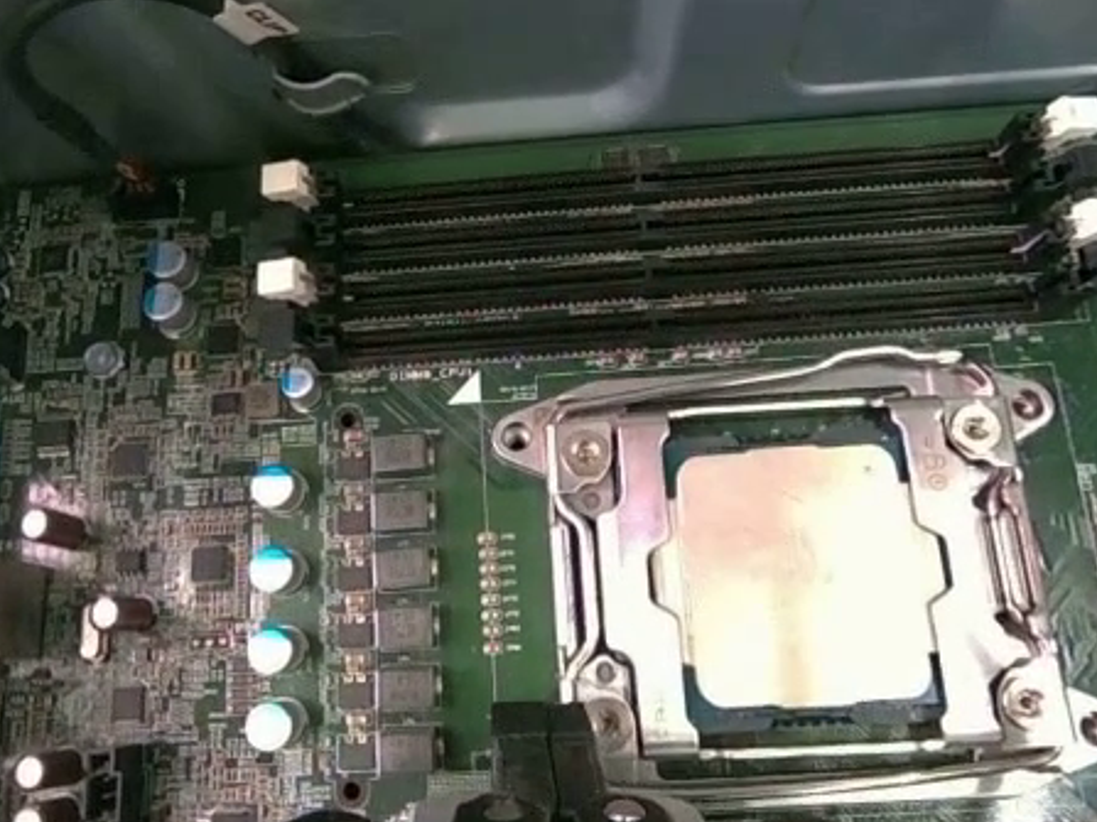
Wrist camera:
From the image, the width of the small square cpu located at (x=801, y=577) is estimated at 49 mm.
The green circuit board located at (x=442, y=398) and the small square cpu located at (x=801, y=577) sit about 72 mm from each other.
